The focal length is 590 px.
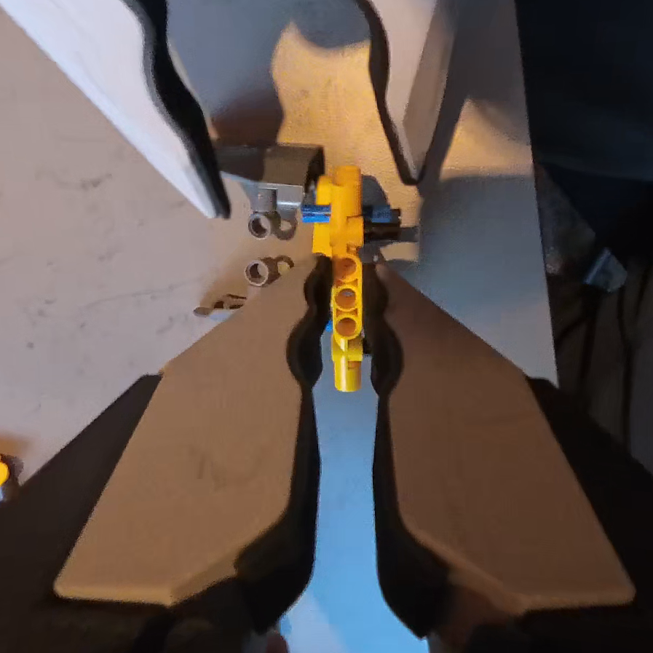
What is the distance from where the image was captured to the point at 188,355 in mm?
101

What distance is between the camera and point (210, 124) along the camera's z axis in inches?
7.08

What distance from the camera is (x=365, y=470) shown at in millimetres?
205

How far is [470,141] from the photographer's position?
0.17 meters

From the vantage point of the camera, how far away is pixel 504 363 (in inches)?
3.82

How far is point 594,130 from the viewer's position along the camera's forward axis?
0.28m

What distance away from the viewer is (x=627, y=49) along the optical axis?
25.2cm
